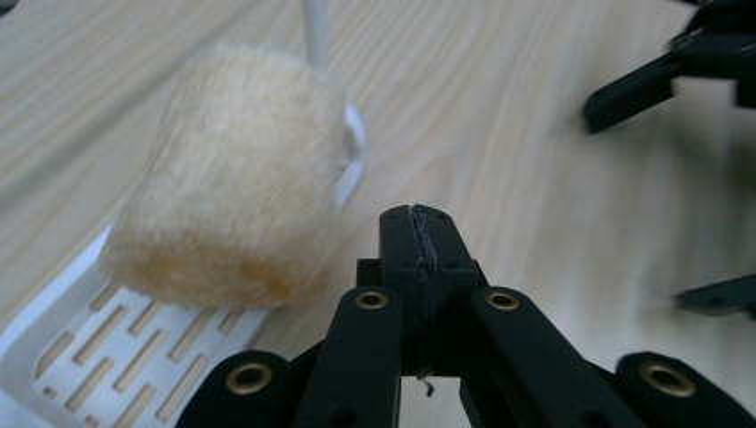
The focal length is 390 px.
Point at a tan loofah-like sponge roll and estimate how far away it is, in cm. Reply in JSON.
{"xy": [221, 236], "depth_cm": 10.4}
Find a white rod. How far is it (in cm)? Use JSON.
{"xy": [316, 25], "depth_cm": 14.5}
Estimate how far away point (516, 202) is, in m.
0.182
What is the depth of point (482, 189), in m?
0.184
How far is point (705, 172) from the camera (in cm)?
19.9
